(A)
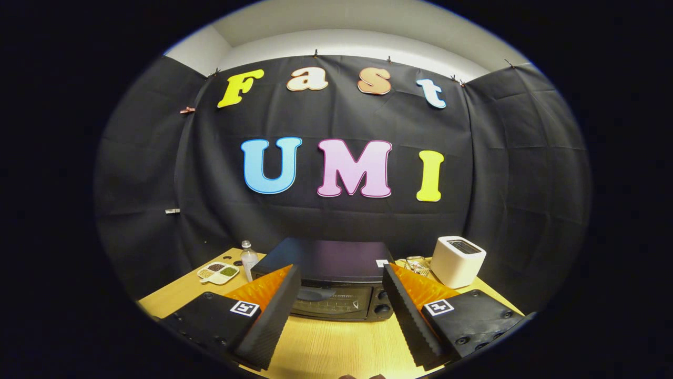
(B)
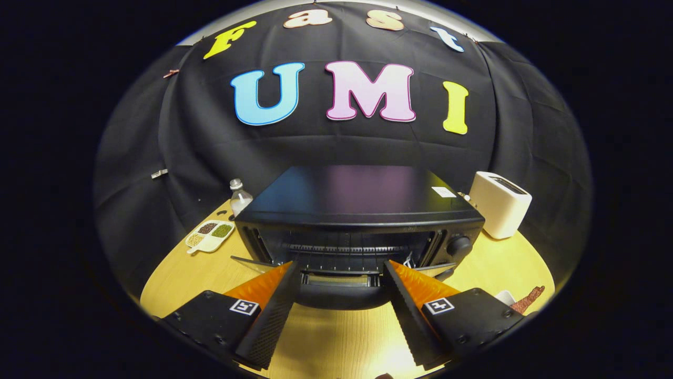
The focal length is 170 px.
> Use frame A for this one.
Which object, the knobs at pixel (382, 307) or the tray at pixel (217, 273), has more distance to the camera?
tray
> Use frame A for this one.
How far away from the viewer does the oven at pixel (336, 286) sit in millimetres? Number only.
296
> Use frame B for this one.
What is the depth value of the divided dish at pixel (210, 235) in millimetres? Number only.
381
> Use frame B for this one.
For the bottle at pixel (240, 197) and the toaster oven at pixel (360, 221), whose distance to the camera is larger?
bottle
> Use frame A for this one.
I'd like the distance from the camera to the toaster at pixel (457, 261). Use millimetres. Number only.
429
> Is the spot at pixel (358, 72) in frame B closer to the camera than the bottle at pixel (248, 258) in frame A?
no
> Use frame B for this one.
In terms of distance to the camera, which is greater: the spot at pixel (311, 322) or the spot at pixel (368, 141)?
spot at pixel (368, 141)
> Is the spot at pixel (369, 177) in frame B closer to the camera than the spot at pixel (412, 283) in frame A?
no
